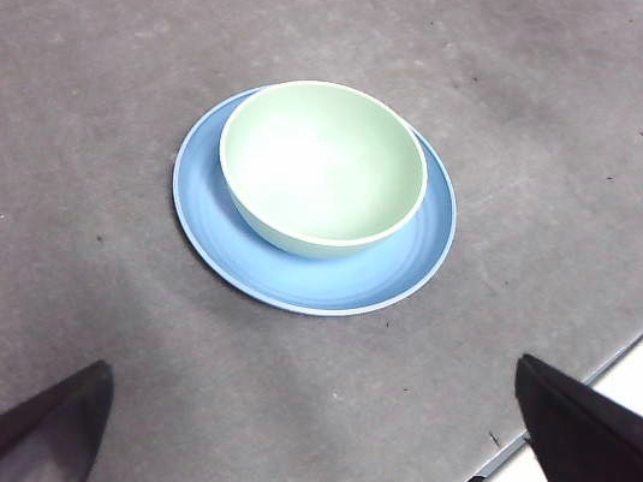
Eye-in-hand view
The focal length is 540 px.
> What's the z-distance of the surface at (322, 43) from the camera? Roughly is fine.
20 inches
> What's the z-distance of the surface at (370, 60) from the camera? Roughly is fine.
20 inches
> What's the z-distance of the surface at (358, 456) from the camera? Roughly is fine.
12 inches
